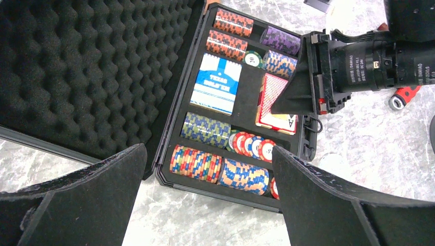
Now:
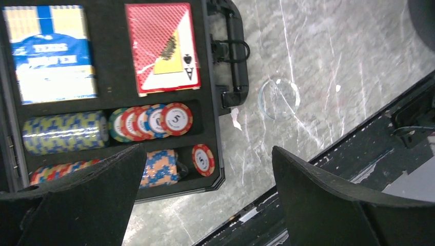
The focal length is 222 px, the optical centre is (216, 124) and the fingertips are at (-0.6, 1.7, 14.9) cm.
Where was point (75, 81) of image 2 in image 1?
[224, 100]
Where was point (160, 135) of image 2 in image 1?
[256, 157]
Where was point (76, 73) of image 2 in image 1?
[226, 96]
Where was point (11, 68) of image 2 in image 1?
[194, 82]
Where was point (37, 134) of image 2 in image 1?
[193, 121]
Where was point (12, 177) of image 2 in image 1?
[160, 142]
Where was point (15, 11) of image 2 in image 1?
[209, 56]
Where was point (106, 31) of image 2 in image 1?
[248, 82]
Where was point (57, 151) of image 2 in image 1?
[196, 137]
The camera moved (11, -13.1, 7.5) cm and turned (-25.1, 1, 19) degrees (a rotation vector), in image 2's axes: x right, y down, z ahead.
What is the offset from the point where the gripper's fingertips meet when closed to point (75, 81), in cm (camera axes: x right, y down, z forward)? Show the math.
Same point in image 1: (224, 100)
Lens distortion: small
Corrected for the turn = (224, 100) rotated by (25.1, -1, -19) degrees = (194, -10)
Parallax in x = 194 − 75 = 119 px
Pixels from centre = 194 − 216 = -22 px
Depth = (focal length × move right − pixels from centre × move ahead) / parallax = (222 × 11 − (-22) × 7.5) / 119 = (2442 − (-165)) / 119 = 2607 / 119 = 21.9 cm
Right of the camera ≈ -14.2 cm
Down from the camera ≈ -4.3 cm
From the fingertips = (right, down, depth) − fingertips = (-14.2, -4.3, 21.9) − (-0.6, 1.7, 14.9) = (-13.6, -6.0, 7.0) cm
Between the fingers? no
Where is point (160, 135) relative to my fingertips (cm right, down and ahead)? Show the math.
Same point in image 1: (256, 157)
Lens distortion: small
Corrected for the turn = (256, 157) rotated by (25.1, -1, -19) degrees = (246, 44)
Parallax in y = 44 − 135 = -91 px
Pixels from centre = 44 − 124 = -80 px
Depth = (focal length × move down − pixels from centre × move ahead) / parallax = (222 × (-13.1) − (-80) × 7.5) / (-91) = (-2908.2 − (-600)) / (-91) = -2308.2 / (-91) = 25.4 cm
Right of the camera = (x − centre x) × depth / focal length = (160 − 216) × 25.4 / 222 = -6.4 cm
Down from the camera = (y − centre y) × depth / focal length = (135 − 124) × 25.4 / 222 = 1.3 cm
From the fingertips = (right, down, depth) − fingertips = (-6.4, 1.3, 25.4) − (-0.6, 1.7, 14.9) = (-5.8, -0.4, 10.5) cm
Between the fingers? no
